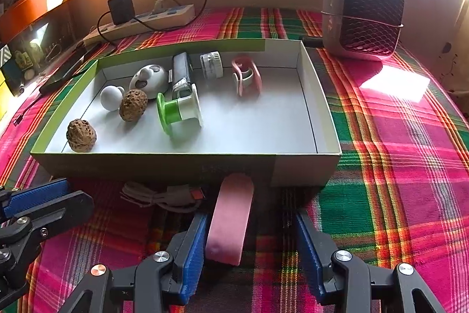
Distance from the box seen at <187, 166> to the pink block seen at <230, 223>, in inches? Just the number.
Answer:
1.6
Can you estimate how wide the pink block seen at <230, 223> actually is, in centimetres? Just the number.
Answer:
1.7
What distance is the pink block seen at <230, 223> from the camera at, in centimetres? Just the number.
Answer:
10.2
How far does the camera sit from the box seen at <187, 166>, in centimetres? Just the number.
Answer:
11.9
